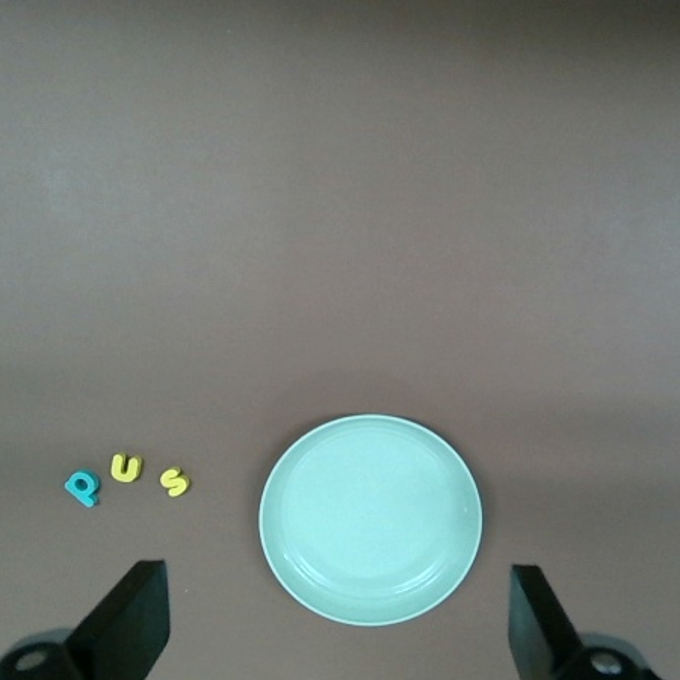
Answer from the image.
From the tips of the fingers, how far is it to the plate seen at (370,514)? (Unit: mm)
The fingertips are 382 mm from the plate seen at (370,514).
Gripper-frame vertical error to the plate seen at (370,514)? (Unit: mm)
In gripper coordinates, the vertical correction needed to align with the plate seen at (370,514) is 121 mm down.
